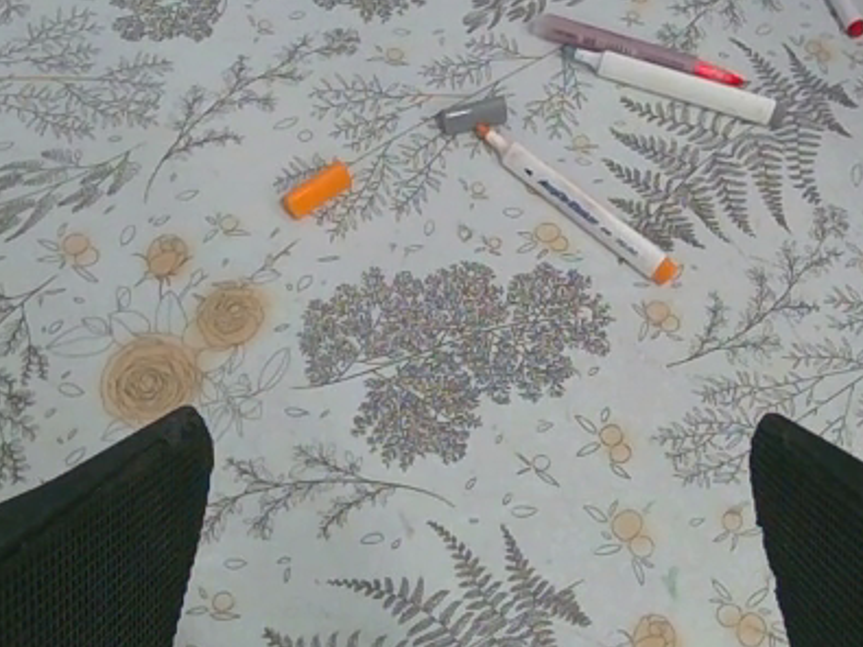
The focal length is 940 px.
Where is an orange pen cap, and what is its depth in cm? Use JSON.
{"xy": [328, 182], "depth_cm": 41.0}
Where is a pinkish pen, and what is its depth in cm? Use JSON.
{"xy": [560, 29], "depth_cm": 45.9}
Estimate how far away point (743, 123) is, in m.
0.457
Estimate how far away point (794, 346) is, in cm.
41.0
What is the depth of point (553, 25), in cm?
46.0
